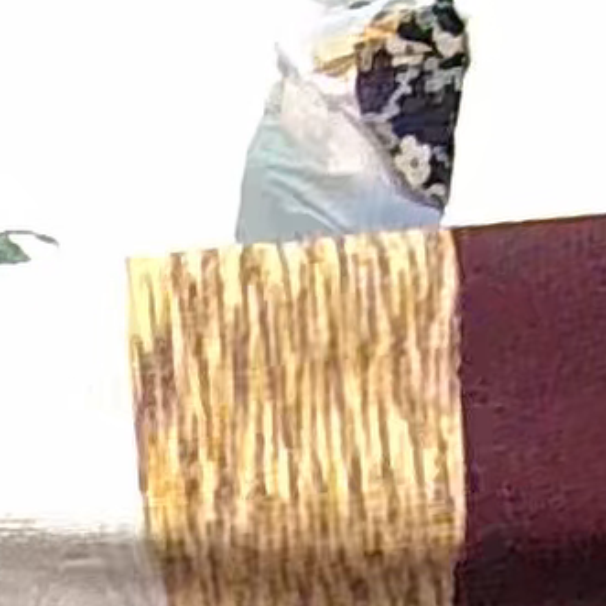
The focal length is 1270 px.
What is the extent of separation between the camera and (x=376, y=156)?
0.891 metres

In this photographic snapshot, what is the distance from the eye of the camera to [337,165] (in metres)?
0.924

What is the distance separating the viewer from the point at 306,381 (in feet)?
0.730

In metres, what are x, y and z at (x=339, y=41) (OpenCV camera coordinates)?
(0.025, -0.188, 0.937)

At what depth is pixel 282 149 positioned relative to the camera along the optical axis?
975 mm

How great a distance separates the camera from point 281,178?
97.6 centimetres

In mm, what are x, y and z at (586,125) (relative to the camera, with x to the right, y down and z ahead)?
(183, -115, 858)

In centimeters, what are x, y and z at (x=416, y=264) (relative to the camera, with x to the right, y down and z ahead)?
(1.9, -0.6, 22.1)

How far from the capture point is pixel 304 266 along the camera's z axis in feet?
0.718

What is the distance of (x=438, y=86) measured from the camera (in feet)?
2.874

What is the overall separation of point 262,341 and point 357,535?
0.039 m

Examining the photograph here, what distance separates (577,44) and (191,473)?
71.1 centimetres

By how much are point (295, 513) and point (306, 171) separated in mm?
742

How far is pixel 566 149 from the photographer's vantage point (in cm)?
84.9

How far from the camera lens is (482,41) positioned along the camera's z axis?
85.5 cm
